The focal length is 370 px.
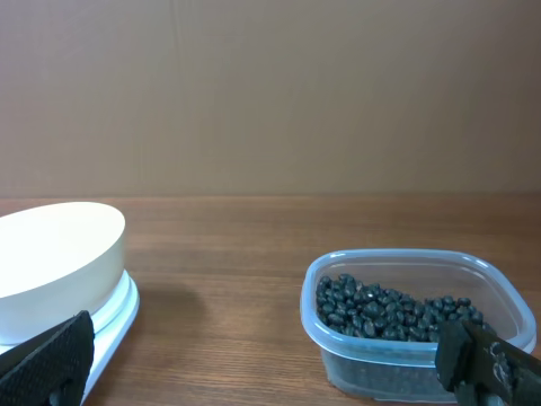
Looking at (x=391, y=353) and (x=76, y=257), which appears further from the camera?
(x=76, y=257)

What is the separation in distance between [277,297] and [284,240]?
11.6 centimetres

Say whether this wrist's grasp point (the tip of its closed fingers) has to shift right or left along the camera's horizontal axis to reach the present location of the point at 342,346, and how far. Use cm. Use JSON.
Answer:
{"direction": "right", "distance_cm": 4.7}

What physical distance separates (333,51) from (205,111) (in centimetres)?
21.9

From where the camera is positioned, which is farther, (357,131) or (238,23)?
(357,131)

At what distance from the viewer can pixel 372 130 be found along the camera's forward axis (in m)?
0.571

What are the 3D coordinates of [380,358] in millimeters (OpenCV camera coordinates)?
(70, 98, 231)

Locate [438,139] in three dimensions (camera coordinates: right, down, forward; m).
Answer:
(0.261, -0.099, 0.562)

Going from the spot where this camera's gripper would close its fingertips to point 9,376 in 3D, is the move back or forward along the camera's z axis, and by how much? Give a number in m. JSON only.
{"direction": "back", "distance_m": 0.031}

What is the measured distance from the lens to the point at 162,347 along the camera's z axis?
339 millimetres

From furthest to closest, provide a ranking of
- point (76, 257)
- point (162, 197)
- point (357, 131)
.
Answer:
1. point (162, 197)
2. point (357, 131)
3. point (76, 257)

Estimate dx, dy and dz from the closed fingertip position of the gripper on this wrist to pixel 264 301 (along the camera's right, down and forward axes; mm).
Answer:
(-7, 70, 293)

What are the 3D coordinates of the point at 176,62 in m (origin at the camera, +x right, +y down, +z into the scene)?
(-0.146, -0.219, 0.567)

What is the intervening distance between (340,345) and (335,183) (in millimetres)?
405

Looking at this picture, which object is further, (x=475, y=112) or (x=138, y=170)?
(x=138, y=170)

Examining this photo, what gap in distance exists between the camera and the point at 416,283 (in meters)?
0.330

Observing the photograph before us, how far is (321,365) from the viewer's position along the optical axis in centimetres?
30.9

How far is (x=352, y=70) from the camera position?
53.7 cm

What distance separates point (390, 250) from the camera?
330 millimetres

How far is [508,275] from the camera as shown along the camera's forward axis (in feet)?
1.311

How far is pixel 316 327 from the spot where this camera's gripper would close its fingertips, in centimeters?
16.9

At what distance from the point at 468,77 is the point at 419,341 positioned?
0.417 metres

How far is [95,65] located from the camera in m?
0.587

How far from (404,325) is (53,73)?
0.643 meters

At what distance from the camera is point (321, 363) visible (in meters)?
0.312

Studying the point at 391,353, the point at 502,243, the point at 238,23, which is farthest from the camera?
the point at 238,23

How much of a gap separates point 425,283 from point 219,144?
1.326ft
